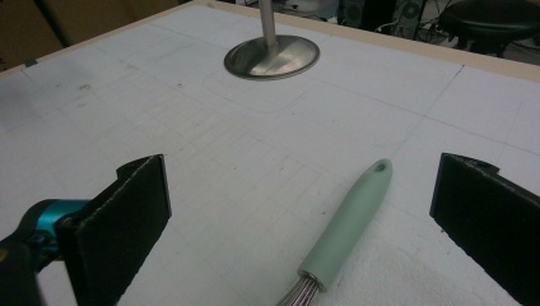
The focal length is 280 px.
Quick check: how far is pixel column 497, row 189 from the green handle at column 350, row 223?

4.9 inches

Could you estimate how far pixel column 14, row 27 is from the camera?

55.7 inches

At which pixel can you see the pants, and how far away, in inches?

This photo doesn't show any pants.

